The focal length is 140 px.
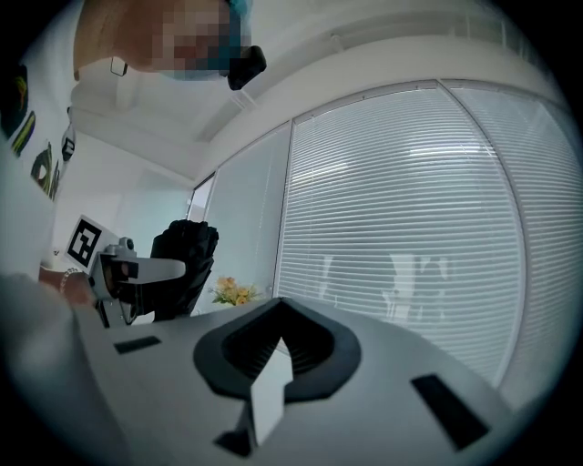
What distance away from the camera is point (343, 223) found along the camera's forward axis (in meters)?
0.57

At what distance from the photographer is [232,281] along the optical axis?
52.1 centimetres

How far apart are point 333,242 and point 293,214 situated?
26.7 cm

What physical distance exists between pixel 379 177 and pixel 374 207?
14.5cm

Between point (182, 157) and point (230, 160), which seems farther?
point (182, 157)

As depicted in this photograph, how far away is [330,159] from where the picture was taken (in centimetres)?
68.1

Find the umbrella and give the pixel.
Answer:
(185,259)

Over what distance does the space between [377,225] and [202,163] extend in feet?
9.09

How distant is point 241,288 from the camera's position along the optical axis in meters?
0.50

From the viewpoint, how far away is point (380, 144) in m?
0.54

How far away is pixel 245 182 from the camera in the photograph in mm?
1074

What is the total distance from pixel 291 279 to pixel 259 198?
0.58 meters

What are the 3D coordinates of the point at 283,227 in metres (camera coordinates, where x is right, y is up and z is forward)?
(-0.043, 0.024, 0.742)

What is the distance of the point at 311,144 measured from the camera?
78.0cm

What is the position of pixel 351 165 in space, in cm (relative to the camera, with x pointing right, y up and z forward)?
(29.2, 32.6, 60.7)

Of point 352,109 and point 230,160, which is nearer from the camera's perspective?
point 352,109

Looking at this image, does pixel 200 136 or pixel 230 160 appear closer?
pixel 230 160

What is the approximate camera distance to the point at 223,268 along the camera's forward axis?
38.19 inches
